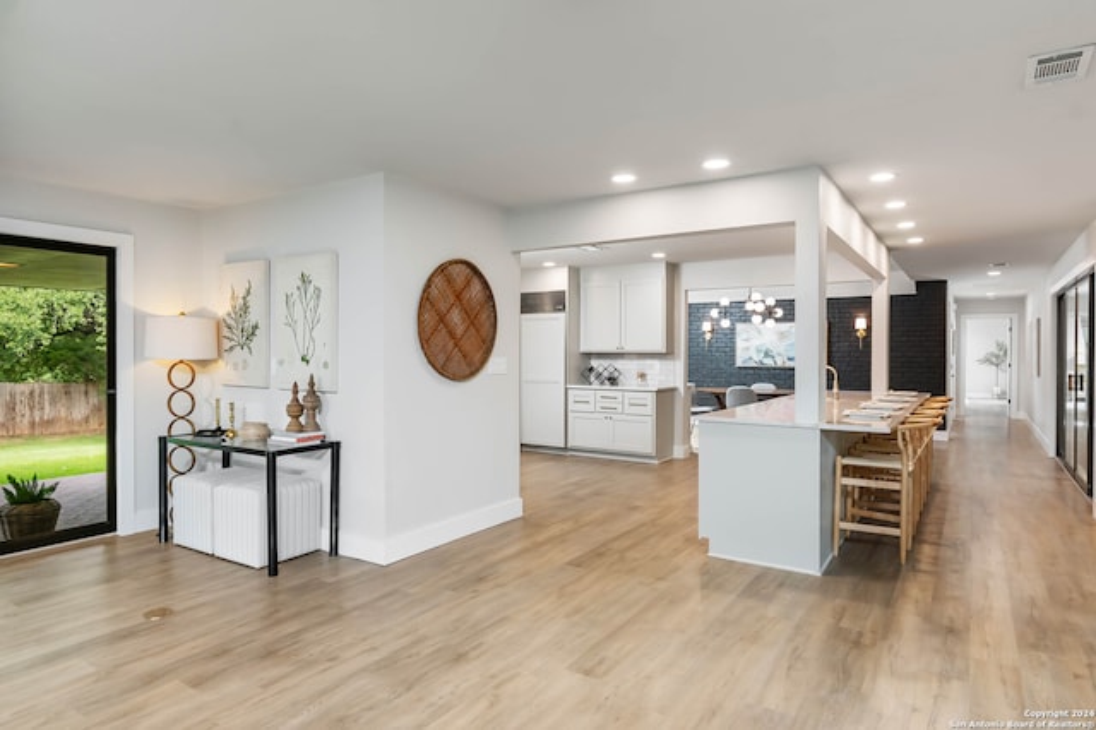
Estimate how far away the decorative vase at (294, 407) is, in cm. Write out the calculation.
Endpoints: (295, 382), (294, 432)
Actual span ≈ 30.7 cm
Apparent span = √((295 − 294)² + (432 − 382)²) = 50 px
Focal length ≈ 680 px
Distance = focal length × actual span ÷ apparent span = 680 × 30.7 ÷ 50 = 417.5 cm
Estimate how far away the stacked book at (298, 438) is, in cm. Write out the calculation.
Endpoints: (269, 437), (326, 438)
Actual span ≈ 34.2 cm
Apparent span = √((326 − 269)² + (438 − 437)²) = 57 px
Distance = focal length × actual span ÷ apparent span = 680 × 34.2 ÷ 57 = 408.0 cm
